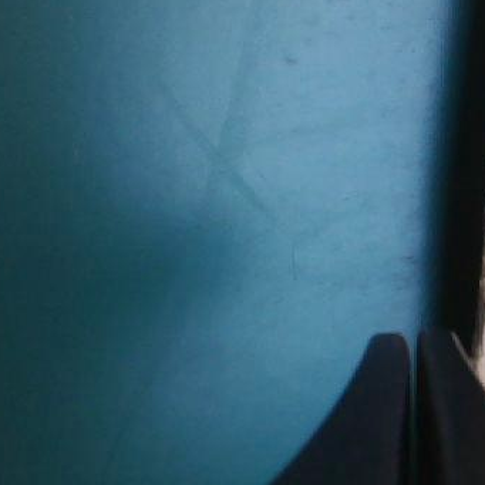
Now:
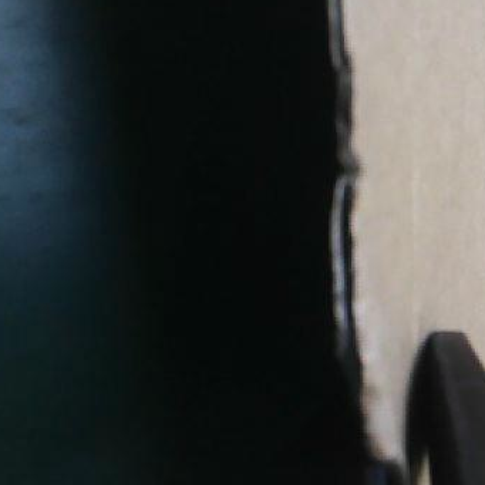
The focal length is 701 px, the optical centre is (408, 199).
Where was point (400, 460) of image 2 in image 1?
on the gripper
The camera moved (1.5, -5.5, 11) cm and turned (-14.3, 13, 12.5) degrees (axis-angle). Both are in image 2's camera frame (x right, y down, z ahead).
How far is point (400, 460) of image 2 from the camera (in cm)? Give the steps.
Same point in image 1: it moves with the camera, so can't triangulate
Depth ~ 8.6 cm
